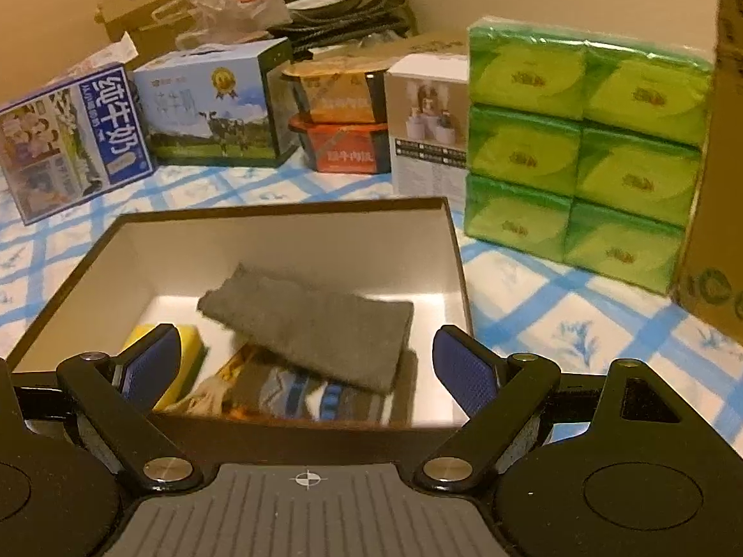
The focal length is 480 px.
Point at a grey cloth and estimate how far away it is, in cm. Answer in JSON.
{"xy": [348, 339], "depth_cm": 40.5}
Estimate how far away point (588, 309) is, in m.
0.416
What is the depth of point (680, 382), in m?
0.310
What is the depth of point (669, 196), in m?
0.370
